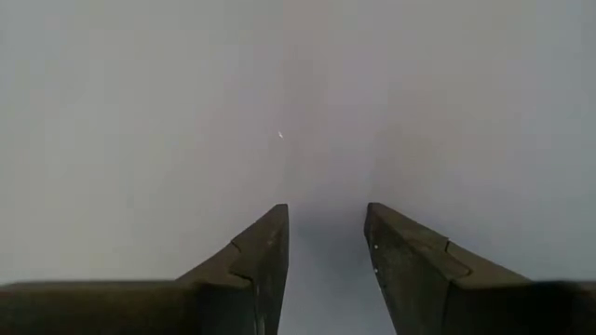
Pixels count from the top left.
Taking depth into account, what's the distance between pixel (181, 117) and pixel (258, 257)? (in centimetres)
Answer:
8.6 cm
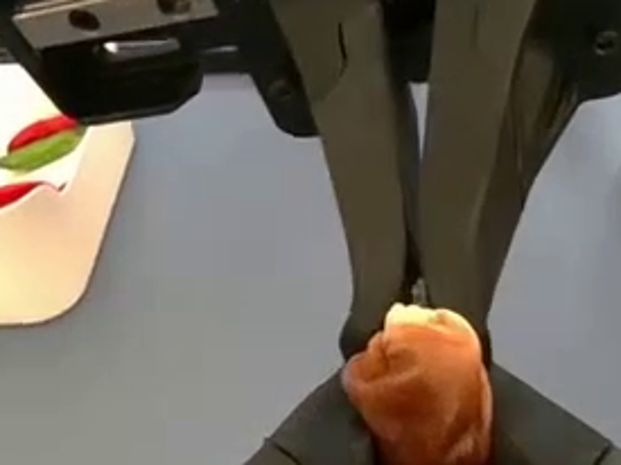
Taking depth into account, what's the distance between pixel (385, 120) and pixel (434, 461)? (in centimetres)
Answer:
5.5 cm
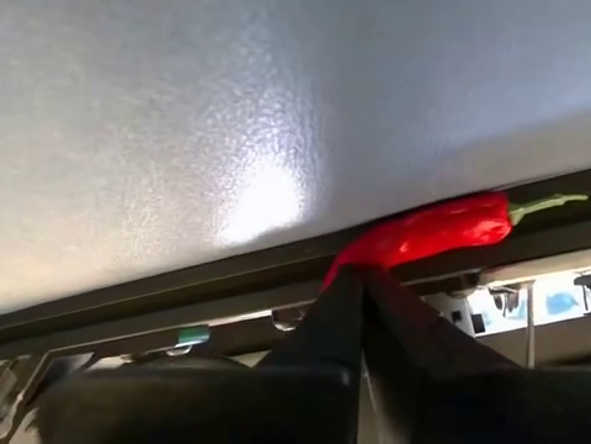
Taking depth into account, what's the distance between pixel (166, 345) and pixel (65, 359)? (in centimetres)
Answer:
4.4 cm
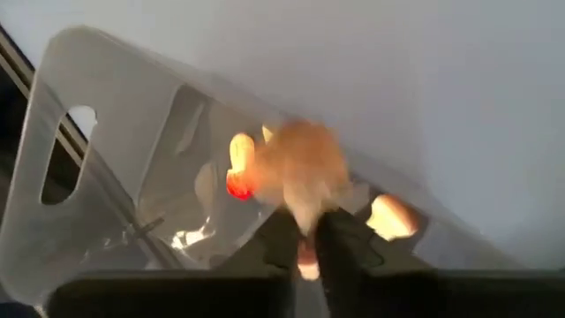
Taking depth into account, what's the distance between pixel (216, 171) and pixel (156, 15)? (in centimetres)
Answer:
11.0 cm
